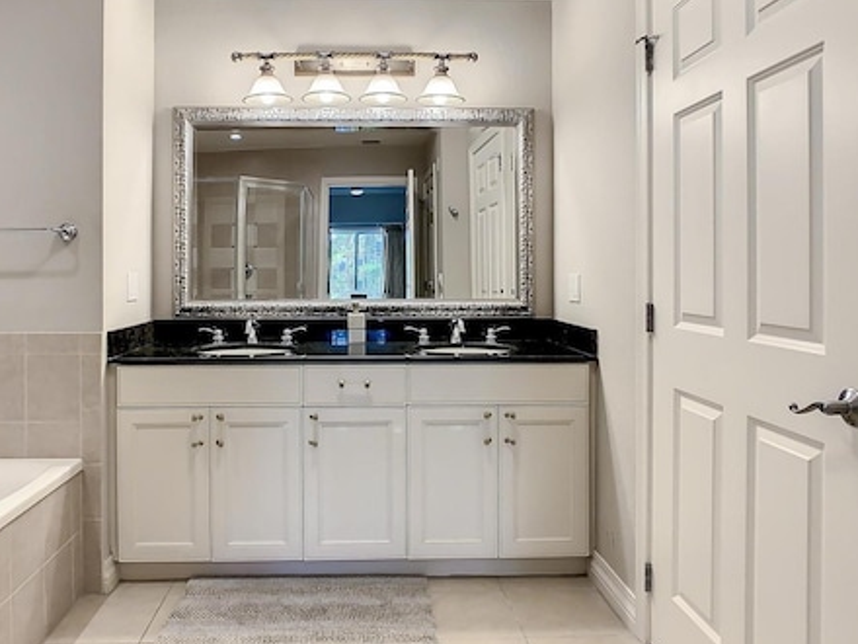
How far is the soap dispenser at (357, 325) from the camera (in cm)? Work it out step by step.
Edges: (357, 301), (357, 347)
Actual size ≈ 20.5 cm
Size in pixels = 347 - 301 = 46 px
Focal length ≈ 680 px
Depth = focal length * actual size / size in pixels = 680 * 20.5 / 46 = 303.0 cm
